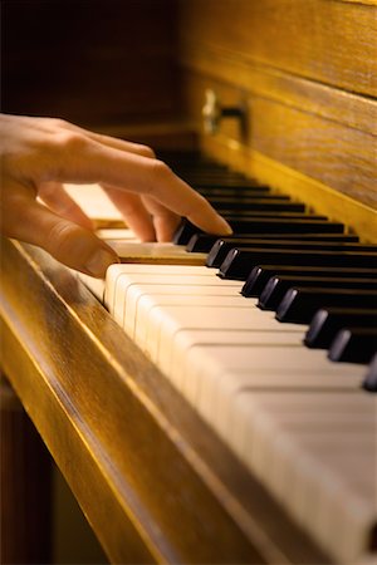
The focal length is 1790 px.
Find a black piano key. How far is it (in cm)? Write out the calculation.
Position in the image: (211, 239)
Endpoints: (189, 241), (356, 236)
Size in pixels = √((356 - 189)² + (241 - 236)²) = 167 px
Actual size ≈ 7.4 cm
Depth = focal length × actual size / size in pixels = 1790 × 7.4 / 167 = 79.3 cm
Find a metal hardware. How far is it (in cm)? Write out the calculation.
Position in the image: (218, 112)
Endpoints: (202, 109), (244, 116)
Size in pixels = √((244 - 202)² + (116 - 109)²) = 43 px
Actual size ≈ 2.4 cm
Depth = focal length × actual size / size in pixels = 1790 × 2.4 / 43 = 99.9 cm
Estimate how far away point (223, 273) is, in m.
0.743
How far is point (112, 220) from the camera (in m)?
0.871
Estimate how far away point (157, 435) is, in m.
0.610
